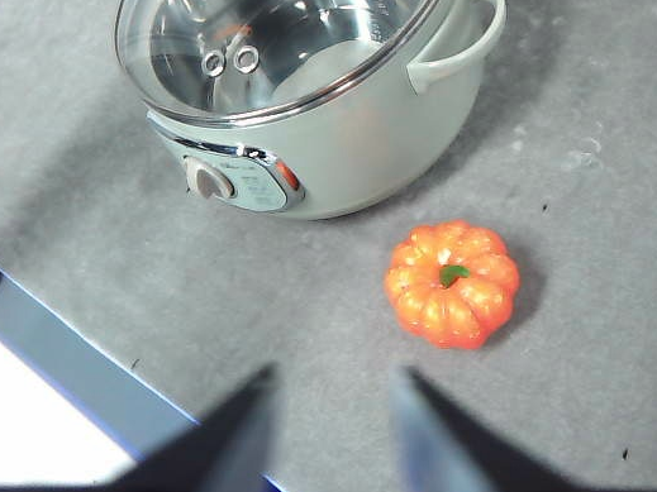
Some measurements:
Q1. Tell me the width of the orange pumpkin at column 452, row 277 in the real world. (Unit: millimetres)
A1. 78 mm.

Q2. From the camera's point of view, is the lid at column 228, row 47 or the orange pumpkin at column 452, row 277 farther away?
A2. The lid.

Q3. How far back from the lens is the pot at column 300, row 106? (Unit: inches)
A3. 13 in.

